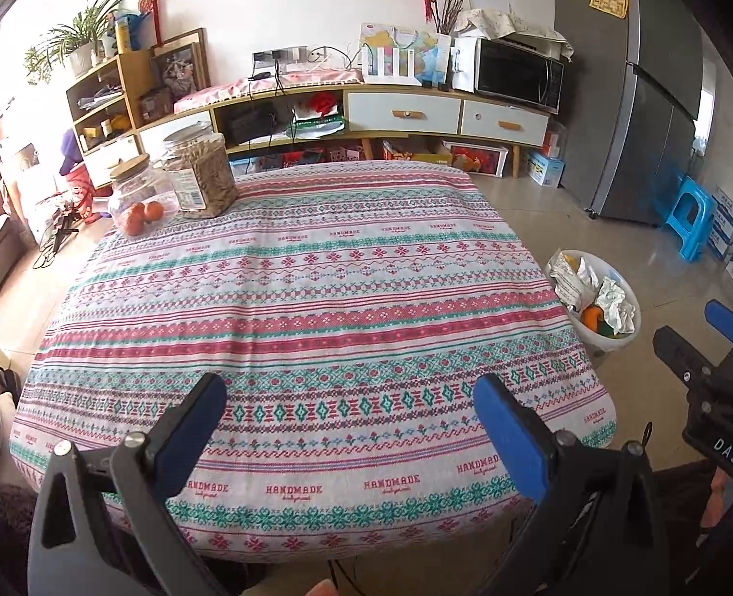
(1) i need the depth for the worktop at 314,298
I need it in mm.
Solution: 313
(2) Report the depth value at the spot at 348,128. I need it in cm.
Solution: 105.0
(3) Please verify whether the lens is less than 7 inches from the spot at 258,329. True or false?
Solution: false
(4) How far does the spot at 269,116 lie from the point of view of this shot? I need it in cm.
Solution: 102.8
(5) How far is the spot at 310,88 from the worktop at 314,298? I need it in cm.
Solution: 101.1
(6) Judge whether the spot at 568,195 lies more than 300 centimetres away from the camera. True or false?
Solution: false
